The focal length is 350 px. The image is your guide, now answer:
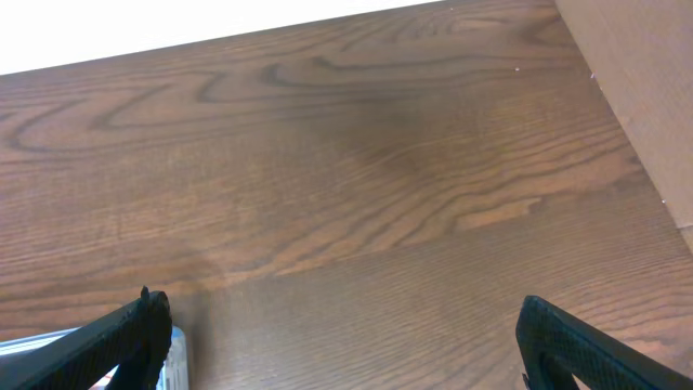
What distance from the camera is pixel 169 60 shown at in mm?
491

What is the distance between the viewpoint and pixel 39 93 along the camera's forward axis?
467mm

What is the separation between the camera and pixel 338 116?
472 millimetres

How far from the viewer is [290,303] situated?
1.298ft

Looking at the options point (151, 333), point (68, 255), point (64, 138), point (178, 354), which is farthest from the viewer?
point (64, 138)

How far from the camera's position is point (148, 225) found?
418 mm

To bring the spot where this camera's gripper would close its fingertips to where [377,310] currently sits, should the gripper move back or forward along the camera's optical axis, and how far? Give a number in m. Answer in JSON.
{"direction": "forward", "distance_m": 0.302}

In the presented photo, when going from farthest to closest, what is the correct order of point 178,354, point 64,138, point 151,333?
point 64,138 > point 178,354 > point 151,333

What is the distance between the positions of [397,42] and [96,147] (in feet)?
1.42

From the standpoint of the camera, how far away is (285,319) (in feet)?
1.28

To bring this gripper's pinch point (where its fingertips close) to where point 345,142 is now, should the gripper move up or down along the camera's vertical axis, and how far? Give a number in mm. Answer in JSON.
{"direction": "up", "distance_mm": 102}

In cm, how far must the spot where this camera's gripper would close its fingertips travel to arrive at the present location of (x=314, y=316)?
31.6

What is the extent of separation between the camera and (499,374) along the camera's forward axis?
0.38 meters

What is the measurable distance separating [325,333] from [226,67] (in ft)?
1.23

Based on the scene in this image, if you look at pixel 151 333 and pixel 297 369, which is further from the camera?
pixel 297 369

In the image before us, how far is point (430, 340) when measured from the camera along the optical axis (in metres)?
0.39

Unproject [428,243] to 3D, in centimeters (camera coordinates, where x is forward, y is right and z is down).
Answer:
(42.2, 10.2, 6.0)

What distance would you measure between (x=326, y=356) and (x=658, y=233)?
43.7 cm

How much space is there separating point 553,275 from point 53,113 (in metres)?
0.67

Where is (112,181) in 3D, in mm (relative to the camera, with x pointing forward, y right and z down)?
(433, -287, -15)

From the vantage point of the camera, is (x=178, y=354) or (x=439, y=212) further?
(x=439, y=212)

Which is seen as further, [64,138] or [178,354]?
[64,138]

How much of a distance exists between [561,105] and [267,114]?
409 mm

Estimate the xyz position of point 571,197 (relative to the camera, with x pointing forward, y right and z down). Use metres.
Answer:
(0.447, 0.292, 0.005)

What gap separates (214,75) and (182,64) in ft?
0.17

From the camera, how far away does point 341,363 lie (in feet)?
1.24

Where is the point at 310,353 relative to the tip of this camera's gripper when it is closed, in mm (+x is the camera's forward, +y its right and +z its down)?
(285, -36, 139)
